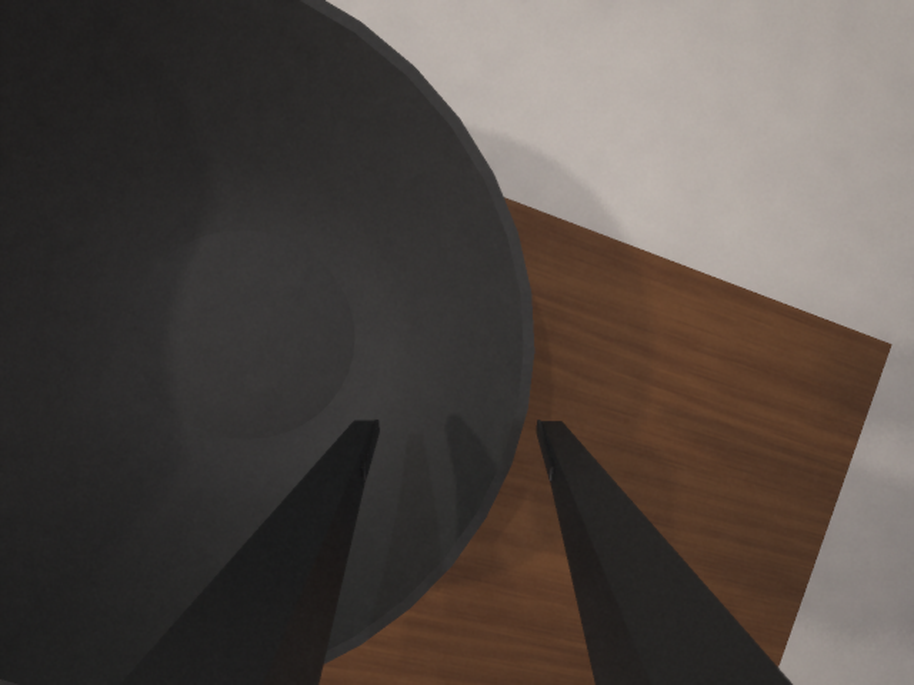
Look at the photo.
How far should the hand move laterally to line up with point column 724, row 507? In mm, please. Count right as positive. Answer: +120
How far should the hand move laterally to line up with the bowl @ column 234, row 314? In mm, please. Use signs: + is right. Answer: -79
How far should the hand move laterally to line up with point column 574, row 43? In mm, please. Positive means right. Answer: +46
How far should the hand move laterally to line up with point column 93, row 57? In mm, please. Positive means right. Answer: -94
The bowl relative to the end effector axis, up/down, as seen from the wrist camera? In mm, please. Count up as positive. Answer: +13
